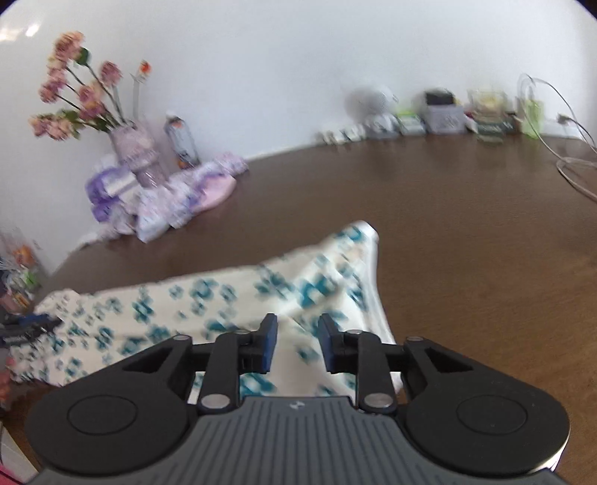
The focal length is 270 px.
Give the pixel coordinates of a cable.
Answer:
(569,163)

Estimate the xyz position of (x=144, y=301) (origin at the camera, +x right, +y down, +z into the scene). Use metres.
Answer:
(-0.166, 0.054, 0.267)

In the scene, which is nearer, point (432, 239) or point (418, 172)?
point (432, 239)

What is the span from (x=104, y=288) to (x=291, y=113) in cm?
59.3

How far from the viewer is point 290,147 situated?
722 mm

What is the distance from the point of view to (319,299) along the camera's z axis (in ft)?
0.706

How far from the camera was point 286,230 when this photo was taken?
34.9 centimetres

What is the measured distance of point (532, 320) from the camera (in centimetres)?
14.8

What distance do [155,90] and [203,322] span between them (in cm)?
76.5

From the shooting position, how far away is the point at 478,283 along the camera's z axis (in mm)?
196

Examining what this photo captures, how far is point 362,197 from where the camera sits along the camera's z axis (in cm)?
37.4

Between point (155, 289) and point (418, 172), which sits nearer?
point (155, 289)

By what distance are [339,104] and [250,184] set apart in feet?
1.061

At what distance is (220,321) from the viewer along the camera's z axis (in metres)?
0.228

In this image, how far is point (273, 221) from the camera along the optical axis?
0.380 m

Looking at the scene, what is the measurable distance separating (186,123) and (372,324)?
76.8 cm

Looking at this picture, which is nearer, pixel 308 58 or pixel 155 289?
pixel 155 289

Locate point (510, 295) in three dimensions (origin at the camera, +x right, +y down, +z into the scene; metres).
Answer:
(0.170, 0.035, 0.174)
